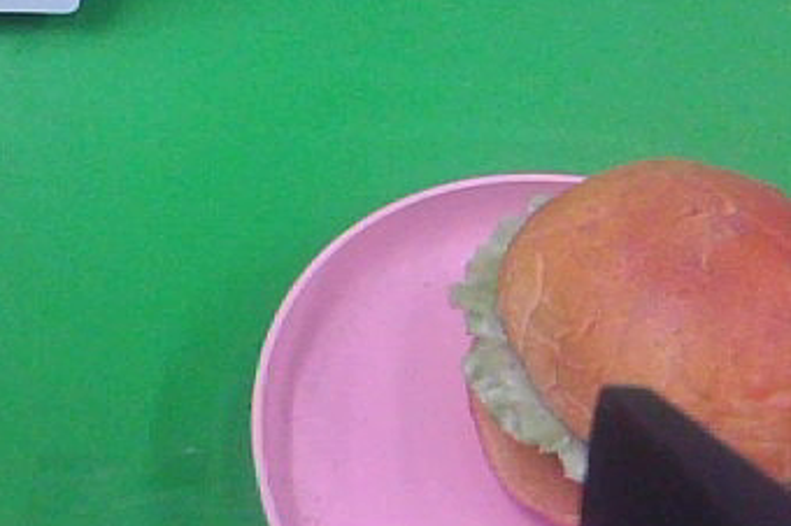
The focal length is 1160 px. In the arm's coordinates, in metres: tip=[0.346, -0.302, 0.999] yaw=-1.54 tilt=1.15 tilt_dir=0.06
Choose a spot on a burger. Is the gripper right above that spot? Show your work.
Burger: pixel (687, 315)
Spot straight below the gripper: below the image
Error right in the image: about 0.109 m
Error up in the image: about 0.121 m
Image right, in the arm's axes = (cos(yaw), sin(yaw)) = (cos(-1.54), sin(-1.54)) = (0.031, -1.000)
Image up, in the arm's axes = (-sin(yaw), cos(yaw)) = (1.000, 0.031)
Move = error right * image right + error up * image up = 0.109 * (0.031, -1.000) + 0.121 * (1.000, 0.031) = (0.124, -0.105) m
New position = tip + move = (0.346, -0.302) + (0.124, -0.105) = (0.470, -0.407) m
Length of the move = sqrt(0.124^2 + (-0.105)^2) = 0.162 m
Lined up (within 0.02 m)? 0.162 >= 0.02, so no
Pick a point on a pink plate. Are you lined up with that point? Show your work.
Pink plate: pixel (373, 429)
Spot straight below the gripper: below the image
Error right in the image: about 0.035 m
Error up in the image: about 0.147 m
Image right, in the arm's axes = (cos(yaw), sin(yaw)) = (cos(-1.54), sin(-1.54)) = (0.031, -1.000)
Image up, in the arm's axes = (-sin(yaw), cos(yaw)) = (1.000, 0.031)
Move = error right * image right + error up * image up = 0.035 * (0.031, -1.000) + 0.147 * (1.000, 0.031) = (0.148, -0.030) m
New position = tip + move = (0.346, -0.302) + (0.148, -0.030) = (0.494, -0.332) m
Length of the move = sqrt(0.148^2 + (-0.030)^2) = 0.151 m
Lined up (within 0.02 m)? 0.151 >= 0.02, so no
